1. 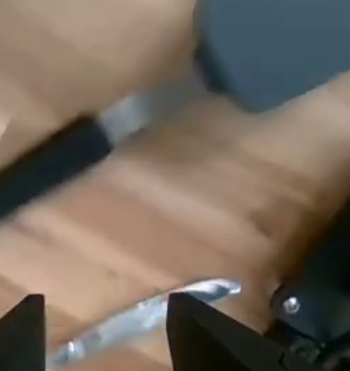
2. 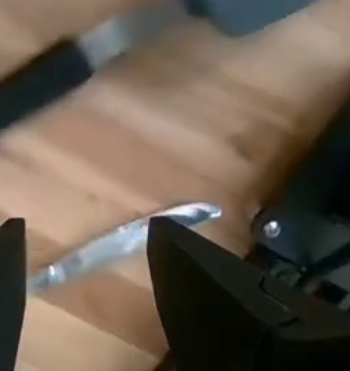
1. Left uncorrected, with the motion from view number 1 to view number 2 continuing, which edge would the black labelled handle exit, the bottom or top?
top
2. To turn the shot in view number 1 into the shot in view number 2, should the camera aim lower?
yes
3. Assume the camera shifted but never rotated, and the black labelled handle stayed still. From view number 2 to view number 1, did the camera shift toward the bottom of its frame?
no
